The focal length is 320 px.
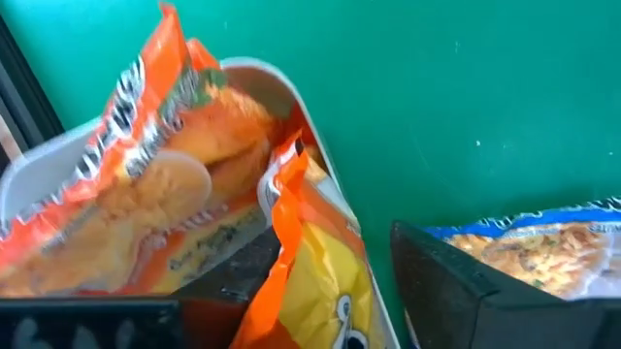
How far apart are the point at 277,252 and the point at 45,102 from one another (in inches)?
9.58

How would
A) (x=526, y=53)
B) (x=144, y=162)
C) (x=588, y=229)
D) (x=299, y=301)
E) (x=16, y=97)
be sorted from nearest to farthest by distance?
1. (x=299, y=301)
2. (x=144, y=162)
3. (x=588, y=229)
4. (x=526, y=53)
5. (x=16, y=97)

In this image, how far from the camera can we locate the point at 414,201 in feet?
0.61

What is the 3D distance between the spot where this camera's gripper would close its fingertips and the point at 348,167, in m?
0.09

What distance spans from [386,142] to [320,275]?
12.9cm

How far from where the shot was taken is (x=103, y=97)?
0.22 m

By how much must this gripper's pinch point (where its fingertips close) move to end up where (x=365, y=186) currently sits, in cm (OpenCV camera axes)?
(2.1, -1.4, 8.0)

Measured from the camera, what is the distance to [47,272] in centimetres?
10.1

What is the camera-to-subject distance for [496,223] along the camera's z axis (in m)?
0.15

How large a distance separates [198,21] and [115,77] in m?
0.07

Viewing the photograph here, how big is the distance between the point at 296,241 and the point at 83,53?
0.770ft

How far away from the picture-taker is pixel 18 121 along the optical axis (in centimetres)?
21.3

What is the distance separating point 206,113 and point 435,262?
2.96 inches

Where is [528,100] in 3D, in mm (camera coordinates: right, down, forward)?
(117, -42, 170)

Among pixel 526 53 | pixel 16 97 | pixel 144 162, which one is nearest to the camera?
pixel 144 162

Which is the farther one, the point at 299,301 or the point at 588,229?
the point at 588,229

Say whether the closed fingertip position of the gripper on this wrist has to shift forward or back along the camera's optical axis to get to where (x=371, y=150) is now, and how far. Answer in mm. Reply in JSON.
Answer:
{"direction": "forward", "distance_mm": 77}

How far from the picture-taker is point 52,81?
222mm

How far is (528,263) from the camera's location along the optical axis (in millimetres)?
145

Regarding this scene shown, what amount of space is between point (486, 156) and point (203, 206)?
0.15 m

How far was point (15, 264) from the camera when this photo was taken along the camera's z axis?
93 mm

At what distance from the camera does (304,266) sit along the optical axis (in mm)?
69

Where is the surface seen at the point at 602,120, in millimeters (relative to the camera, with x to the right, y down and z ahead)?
(152, -30, 164)

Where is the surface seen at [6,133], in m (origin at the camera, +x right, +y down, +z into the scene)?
(-0.225, -0.033, 0.228)

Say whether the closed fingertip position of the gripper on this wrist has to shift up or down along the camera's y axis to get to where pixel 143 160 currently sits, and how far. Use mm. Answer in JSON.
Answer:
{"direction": "up", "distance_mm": 24}
